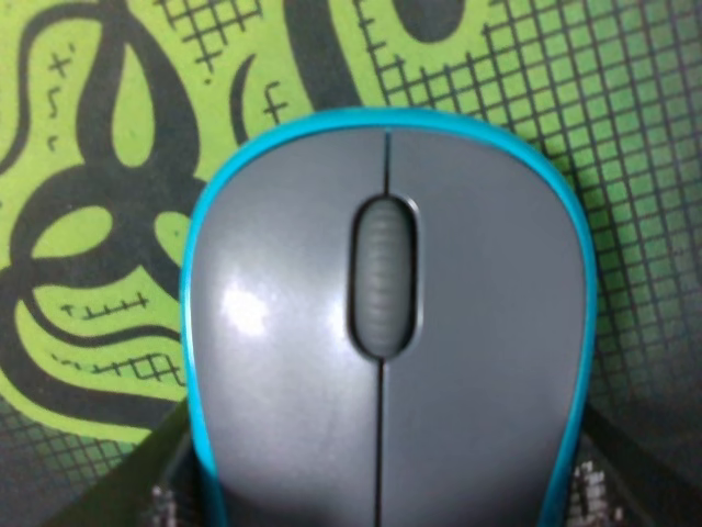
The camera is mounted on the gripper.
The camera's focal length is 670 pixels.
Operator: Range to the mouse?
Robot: Around 88 millimetres.
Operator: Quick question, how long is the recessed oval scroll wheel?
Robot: Roughly 21 millimetres.
